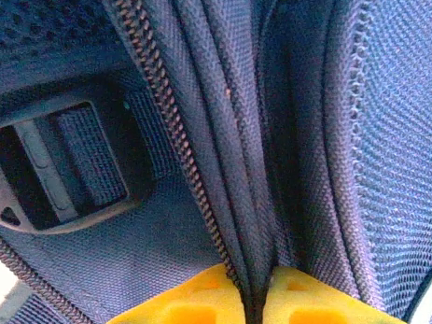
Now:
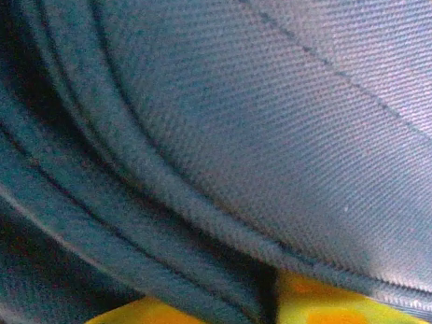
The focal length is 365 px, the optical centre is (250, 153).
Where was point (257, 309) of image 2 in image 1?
moved
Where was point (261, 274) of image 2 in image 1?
moved
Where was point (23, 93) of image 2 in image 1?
moved
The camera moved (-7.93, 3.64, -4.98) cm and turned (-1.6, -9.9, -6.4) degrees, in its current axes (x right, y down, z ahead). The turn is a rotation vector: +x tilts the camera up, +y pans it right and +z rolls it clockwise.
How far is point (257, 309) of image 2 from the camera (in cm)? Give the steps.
Same point in image 1: it moved, so can't triangulate
Depth ≈ 7.2 cm
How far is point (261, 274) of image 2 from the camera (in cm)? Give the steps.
Same point in image 1: it moved, so can't triangulate
Depth ≈ 8.0 cm
